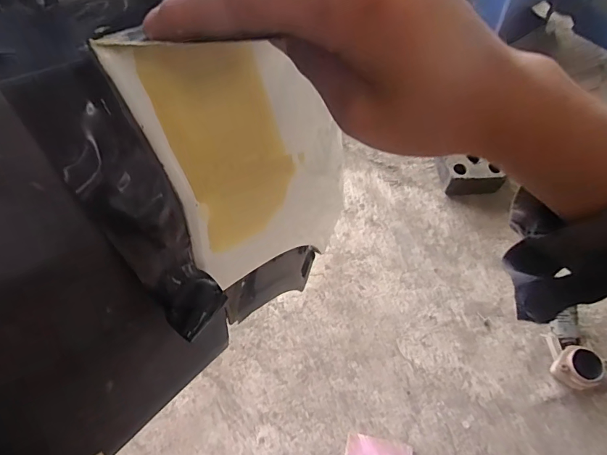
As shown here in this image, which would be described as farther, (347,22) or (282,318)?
(282,318)

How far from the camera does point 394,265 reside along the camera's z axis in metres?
0.85

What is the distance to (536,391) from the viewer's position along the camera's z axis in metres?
0.68

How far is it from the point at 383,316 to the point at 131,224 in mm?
666

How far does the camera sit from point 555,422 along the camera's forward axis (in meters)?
0.65

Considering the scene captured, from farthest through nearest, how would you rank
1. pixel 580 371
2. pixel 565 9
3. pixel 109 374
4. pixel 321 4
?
pixel 565 9 → pixel 580 371 → pixel 109 374 → pixel 321 4

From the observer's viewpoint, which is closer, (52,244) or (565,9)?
(52,244)

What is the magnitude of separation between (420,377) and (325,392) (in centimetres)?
16.7

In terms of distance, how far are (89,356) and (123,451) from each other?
580mm

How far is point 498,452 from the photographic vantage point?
0.62 m

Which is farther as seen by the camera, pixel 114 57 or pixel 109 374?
pixel 109 374

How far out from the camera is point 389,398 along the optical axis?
681 mm

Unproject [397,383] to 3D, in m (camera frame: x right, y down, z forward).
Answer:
(0.165, 0.273, 0.695)

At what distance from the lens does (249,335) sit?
2.498 ft

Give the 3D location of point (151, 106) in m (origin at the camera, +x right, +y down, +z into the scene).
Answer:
(-0.066, -0.052, 0.185)

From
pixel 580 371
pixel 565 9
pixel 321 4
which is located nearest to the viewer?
pixel 321 4

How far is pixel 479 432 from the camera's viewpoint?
25.25 inches

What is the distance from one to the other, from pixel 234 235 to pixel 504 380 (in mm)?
647

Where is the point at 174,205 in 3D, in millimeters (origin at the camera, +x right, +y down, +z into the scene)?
(-62, -10, 199)

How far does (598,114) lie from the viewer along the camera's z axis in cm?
18.4

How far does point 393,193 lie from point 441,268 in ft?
0.75

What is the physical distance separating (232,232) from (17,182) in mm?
121

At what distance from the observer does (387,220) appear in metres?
0.93
